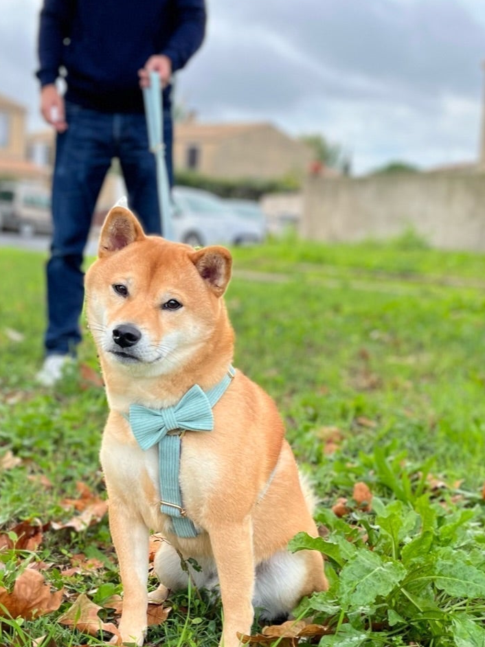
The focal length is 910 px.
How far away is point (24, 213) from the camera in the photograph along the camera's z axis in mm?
24037

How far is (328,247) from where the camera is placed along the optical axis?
720 inches

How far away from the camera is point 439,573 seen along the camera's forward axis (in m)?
2.30

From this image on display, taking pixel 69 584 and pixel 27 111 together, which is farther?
pixel 27 111

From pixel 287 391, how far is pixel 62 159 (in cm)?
171

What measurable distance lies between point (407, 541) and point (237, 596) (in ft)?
1.84

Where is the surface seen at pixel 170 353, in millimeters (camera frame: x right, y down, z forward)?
(-168, 70, 2086)

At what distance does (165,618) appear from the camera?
241 cm

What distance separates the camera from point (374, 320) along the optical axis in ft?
25.9

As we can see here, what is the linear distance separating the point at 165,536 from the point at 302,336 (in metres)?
4.46

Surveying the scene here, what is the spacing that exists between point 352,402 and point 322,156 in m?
57.7

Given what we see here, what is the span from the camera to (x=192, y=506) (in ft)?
6.91

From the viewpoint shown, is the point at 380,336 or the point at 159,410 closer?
the point at 159,410

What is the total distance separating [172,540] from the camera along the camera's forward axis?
2.26 metres

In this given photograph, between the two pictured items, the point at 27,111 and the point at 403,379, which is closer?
the point at 403,379

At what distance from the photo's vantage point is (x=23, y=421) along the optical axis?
3.70 m

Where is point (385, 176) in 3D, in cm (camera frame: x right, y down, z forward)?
(364, -375, 2347)

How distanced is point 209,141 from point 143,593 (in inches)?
2161

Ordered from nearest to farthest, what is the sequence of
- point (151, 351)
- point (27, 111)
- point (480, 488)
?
point (151, 351) < point (480, 488) < point (27, 111)

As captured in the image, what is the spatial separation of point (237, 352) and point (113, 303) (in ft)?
11.9

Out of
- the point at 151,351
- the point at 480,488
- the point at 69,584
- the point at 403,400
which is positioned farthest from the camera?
the point at 403,400

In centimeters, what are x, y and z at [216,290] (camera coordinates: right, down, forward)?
(-6, -8, 219)

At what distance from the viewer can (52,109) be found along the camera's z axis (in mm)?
4731
